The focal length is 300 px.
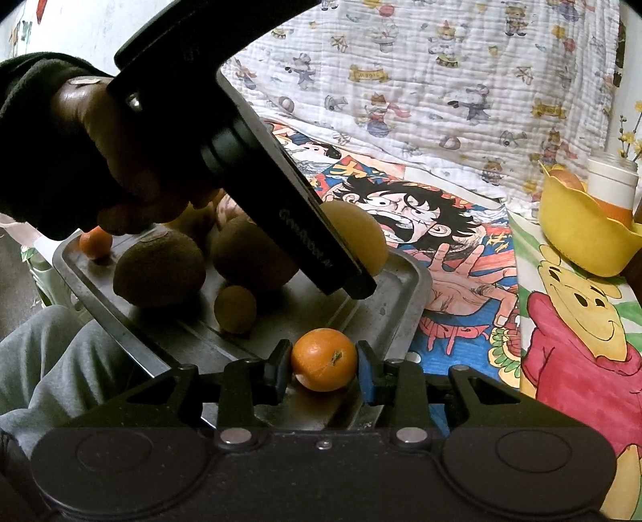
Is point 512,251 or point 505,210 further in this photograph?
point 505,210

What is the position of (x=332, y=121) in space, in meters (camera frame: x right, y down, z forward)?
(0.015, -0.283, 0.495)

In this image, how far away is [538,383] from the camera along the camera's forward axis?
0.497ft

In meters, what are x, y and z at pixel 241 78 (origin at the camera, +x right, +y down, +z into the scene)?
(-0.177, -0.425, 0.522)

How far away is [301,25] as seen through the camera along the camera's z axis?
1.333ft

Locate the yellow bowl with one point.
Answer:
[582,237]

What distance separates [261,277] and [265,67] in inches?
20.31

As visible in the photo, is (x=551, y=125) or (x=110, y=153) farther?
(x=551, y=125)

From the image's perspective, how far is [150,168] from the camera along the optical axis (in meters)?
0.111

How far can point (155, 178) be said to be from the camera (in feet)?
0.376

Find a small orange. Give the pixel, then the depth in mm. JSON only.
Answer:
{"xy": [325, 358], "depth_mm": 125}

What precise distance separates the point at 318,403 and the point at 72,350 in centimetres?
31.2

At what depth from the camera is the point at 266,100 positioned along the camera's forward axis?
1.741ft

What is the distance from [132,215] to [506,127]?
507 millimetres

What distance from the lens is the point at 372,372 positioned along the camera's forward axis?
0.102 metres

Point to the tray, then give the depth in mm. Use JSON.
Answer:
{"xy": [402, 304], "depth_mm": 213}

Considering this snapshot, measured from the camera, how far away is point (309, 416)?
0.469ft

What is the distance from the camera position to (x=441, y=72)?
37.1 cm

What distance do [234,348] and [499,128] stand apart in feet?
1.598

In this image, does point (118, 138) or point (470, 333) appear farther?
point (470, 333)
